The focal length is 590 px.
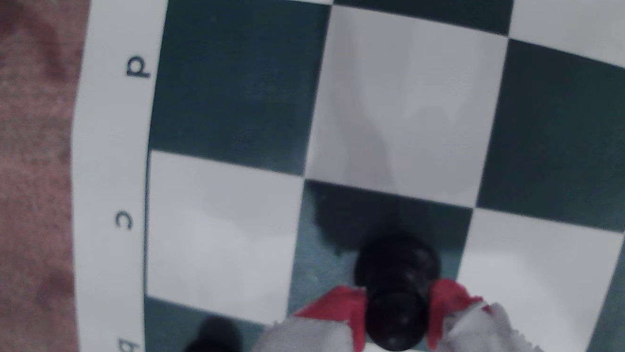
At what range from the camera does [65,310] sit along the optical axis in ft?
0.48

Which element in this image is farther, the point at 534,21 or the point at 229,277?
the point at 229,277

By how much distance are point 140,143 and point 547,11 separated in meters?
0.10

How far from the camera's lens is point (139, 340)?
14.3 cm

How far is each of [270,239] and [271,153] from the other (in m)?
0.02

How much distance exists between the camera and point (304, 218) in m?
0.13

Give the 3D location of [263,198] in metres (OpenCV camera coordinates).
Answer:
(-0.011, 0.005, 0.128)

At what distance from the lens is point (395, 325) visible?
0.11 metres

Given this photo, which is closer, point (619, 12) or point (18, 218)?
point (619, 12)

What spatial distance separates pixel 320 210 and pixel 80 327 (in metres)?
0.08

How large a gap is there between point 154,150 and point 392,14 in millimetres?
61

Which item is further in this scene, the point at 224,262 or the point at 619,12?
the point at 224,262

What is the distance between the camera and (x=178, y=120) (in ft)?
0.42

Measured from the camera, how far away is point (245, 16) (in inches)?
4.70

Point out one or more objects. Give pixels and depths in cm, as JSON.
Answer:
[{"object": "glossy black round-headed pawn", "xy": [395, 292], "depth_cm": 11.0}]

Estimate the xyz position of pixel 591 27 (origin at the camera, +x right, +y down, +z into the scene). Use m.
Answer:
(0.058, -0.032, 0.109)

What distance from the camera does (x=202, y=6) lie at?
0.12 metres

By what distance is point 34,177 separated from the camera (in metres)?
0.14
